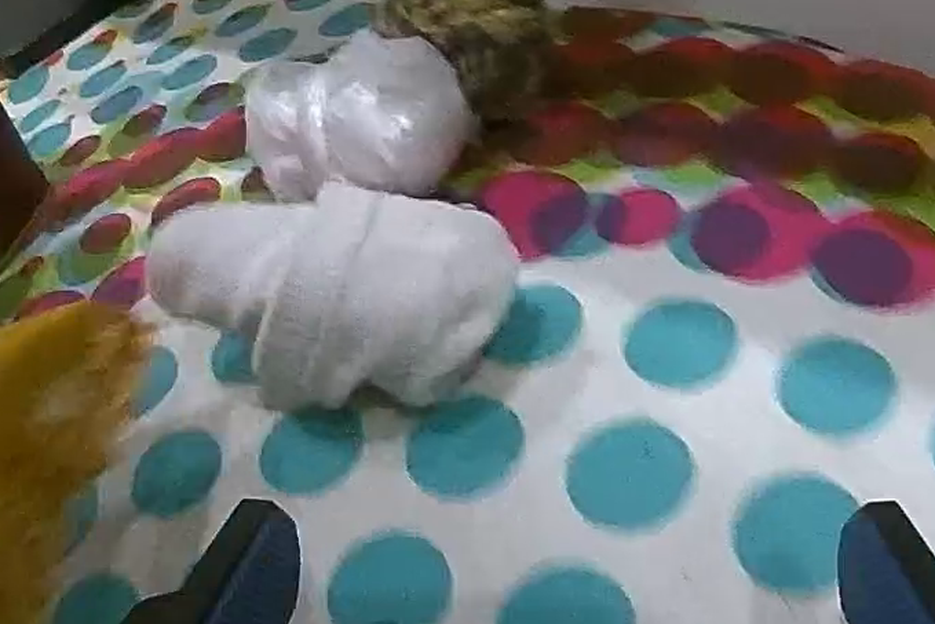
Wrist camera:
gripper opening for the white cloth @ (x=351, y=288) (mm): 45
